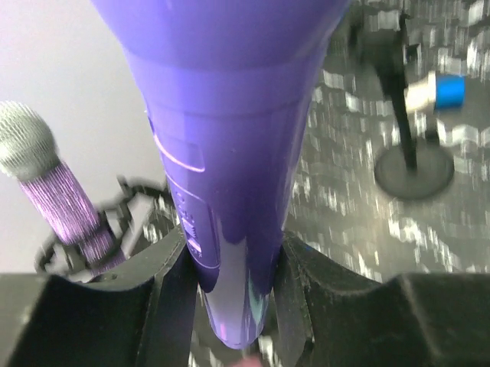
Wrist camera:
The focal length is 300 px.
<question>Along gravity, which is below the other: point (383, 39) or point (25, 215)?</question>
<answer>point (25, 215)</answer>
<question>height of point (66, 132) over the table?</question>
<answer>approx. 26.1 cm</answer>
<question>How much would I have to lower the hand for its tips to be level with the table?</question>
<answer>approx. 41.9 cm</answer>
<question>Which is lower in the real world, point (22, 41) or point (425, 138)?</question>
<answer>point (425, 138)</answer>
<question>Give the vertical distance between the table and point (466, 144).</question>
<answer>approx. 0.0 cm</answer>
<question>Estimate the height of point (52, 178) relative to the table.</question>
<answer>approx. 41.0 cm</answer>
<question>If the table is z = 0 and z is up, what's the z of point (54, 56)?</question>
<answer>approx. 33.1 cm</answer>
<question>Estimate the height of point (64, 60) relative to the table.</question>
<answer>approx. 31.6 cm</answer>
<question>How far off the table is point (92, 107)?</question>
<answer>approx. 23.7 cm</answer>
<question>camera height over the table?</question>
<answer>approx. 54.9 cm</answer>
